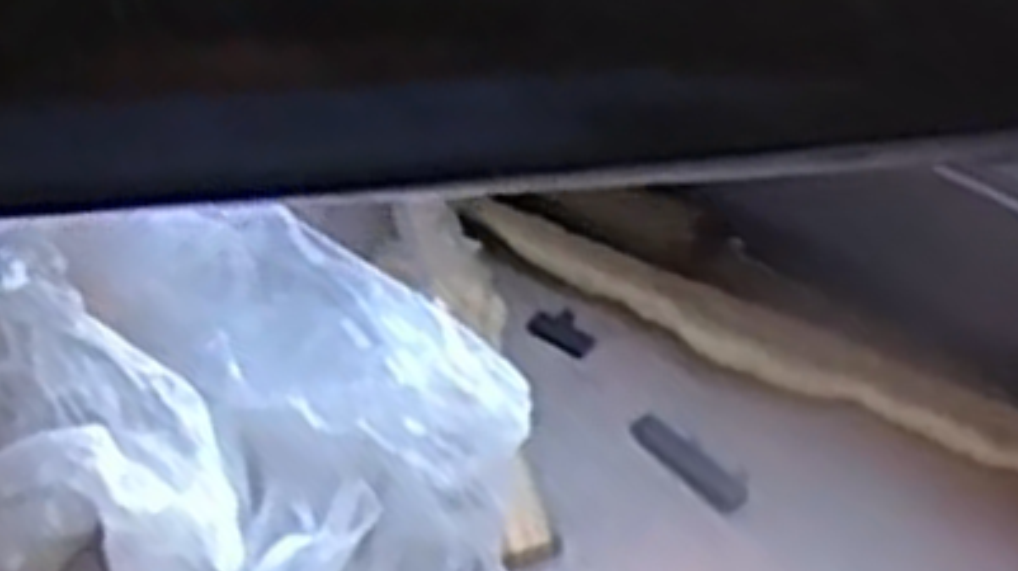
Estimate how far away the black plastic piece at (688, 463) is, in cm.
59.9
